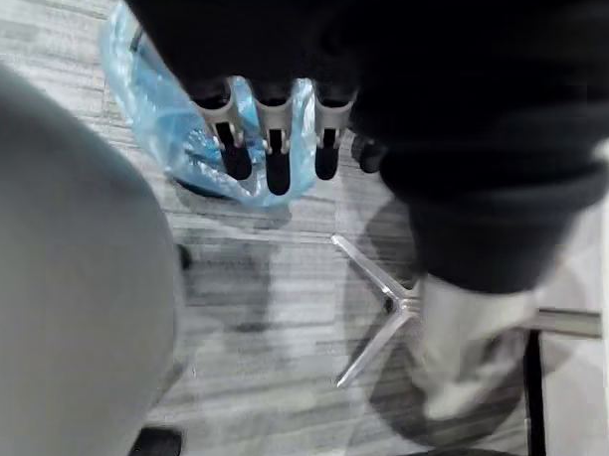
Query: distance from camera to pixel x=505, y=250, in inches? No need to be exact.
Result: 5
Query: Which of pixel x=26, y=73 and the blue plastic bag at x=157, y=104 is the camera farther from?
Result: pixel x=26, y=73
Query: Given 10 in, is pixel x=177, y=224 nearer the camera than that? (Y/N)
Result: N
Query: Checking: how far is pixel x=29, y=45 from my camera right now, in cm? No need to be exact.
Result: 52
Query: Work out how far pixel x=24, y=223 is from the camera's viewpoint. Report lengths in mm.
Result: 110
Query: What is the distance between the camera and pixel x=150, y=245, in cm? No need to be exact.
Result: 18
